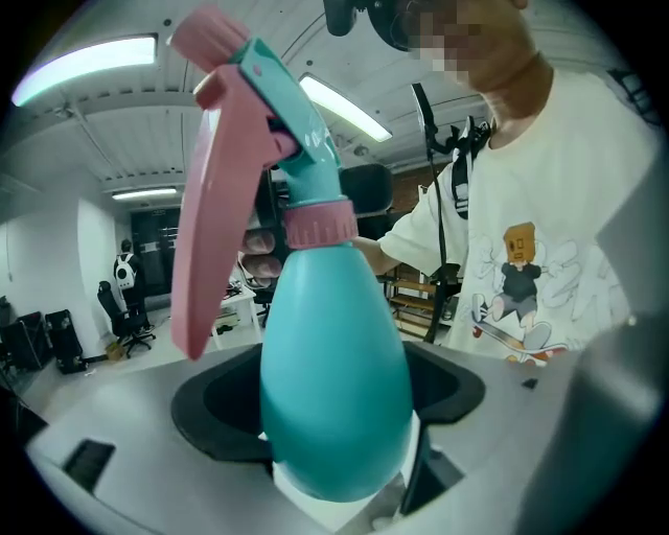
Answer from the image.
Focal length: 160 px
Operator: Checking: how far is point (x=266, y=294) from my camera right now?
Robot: Looks like 268.0 centimeters.
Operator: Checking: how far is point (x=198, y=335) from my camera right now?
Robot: Looks like 8.8 centimeters.
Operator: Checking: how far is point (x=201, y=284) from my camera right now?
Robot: Looks like 8.6 centimeters.
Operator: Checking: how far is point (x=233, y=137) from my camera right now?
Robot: Looks like 8.5 centimeters.
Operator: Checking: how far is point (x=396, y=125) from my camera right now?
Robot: Looks like 177.0 centimeters.
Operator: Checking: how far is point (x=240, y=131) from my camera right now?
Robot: Looks like 8.6 centimeters.
